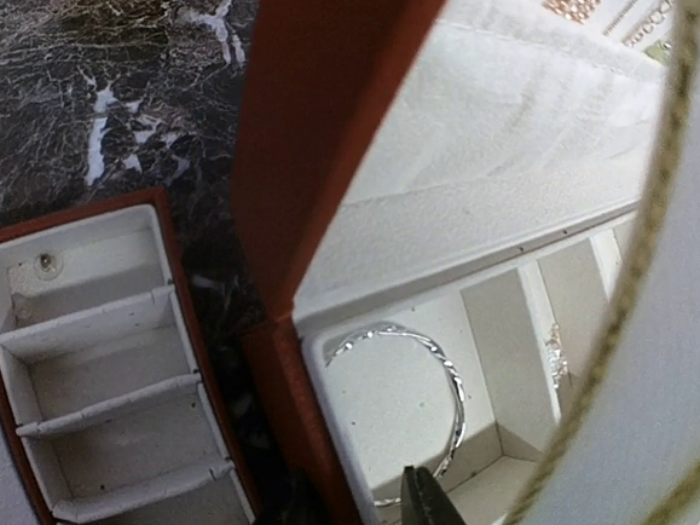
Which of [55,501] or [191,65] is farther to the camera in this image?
[191,65]

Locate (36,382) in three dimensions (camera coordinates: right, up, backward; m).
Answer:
(-0.096, -0.036, -0.098)

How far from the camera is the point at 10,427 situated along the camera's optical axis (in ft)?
0.249

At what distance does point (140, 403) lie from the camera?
3.95 inches

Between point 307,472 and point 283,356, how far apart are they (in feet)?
0.099

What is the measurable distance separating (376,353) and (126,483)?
0.094m

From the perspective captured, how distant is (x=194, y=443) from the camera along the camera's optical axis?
4.46 inches

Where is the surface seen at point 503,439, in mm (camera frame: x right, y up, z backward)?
(62, -71, -149)

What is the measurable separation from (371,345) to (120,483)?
0.313 ft

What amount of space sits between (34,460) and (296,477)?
7.0cm

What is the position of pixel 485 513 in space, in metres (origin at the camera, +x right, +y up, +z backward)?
(0.048, -0.088, -0.122)

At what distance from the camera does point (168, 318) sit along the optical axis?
11.3 cm

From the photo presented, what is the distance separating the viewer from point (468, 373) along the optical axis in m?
0.152

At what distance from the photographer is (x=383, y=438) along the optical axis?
133 millimetres

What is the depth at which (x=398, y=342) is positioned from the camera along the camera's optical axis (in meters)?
0.143

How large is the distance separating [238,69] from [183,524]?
0.165 metres

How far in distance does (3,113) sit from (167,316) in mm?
101

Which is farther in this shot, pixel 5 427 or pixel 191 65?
pixel 191 65

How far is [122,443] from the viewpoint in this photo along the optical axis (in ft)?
0.346

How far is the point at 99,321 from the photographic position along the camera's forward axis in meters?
0.098

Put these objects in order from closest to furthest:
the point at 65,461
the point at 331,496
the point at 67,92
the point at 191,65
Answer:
1. the point at 331,496
2. the point at 65,461
3. the point at 67,92
4. the point at 191,65

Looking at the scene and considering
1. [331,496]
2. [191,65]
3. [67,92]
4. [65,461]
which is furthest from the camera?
[191,65]

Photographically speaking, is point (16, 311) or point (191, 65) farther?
point (191, 65)
